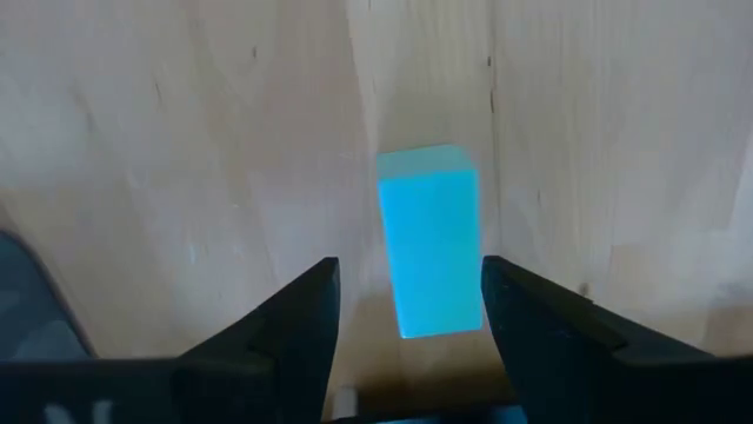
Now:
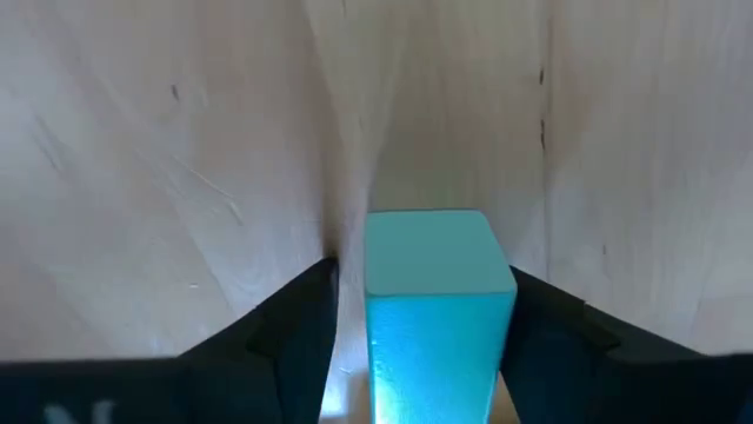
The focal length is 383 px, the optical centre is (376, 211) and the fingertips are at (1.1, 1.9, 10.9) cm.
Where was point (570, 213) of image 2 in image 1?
[512, 161]
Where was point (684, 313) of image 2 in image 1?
[601, 256]
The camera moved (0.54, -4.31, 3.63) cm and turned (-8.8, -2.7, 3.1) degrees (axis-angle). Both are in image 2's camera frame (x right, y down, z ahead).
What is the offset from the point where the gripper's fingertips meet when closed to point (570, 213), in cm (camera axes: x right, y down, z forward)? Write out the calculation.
Same point in image 1: (512, 161)
Lens distortion: small
Without the rotation = (512, 161) rotated by (8.8, 2.7, -3.1) degrees = (533, 90)
Parallax in y = 90 - 213 = -123 px
Pixels from centre = 90 - 211 = -121 px
Depth = (focal length · move down - pixels from centre · move ahead) / parallax = (383 · (-4.31) - (-121) · 3.63) / (-123) = (-1650.73 - (-439.23)) / (-123) = -1211.5 / (-123) = 9.8 cm
Right of the camera = (x - centre x) · depth / focal length = (570 - 376) · 9.8 / 383 = 5.0 cm
Down from the camera = (y - centre y) · depth / focal length = (213 - 211) · 9.8 / 383 = 0.1 cm
Offset = (right, down, depth) - fingertips = (5.0, 0.1, 9.8) - (1.1, 1.9, 10.9) = (3.9, -1.8, -1.1) cm
Between the fingers? no
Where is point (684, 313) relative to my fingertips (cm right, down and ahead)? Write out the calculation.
Same point in image 1: (601, 256)
Lens distortion: small
Without the rotation = (601, 256) rotated by (8.8, 2.7, -3.1) degrees = (626, 184)
Parallax in y = 184 - 313 = -129 px
Pixels from centre = 184 - 211 = -27 px
Depth = (focal length · move down - pixels from centre · move ahead) / parallax = (383 · (-4.31) - (-27) · 3.63) / (-129) = (-1650.73 - (-98.01)) / (-129) = -1552.72 / (-129) = 12.0 cm
Right of the camera ≈ 9.8 cm
Down from the camera ≈ 3.3 cm
Offset = (right, down, depth) - fingertips = (9.8, 3.3, 12.0) - (1.1, 1.9, 10.9) = (8.7, 1.4, 1.1) cm
Between the fingers? no
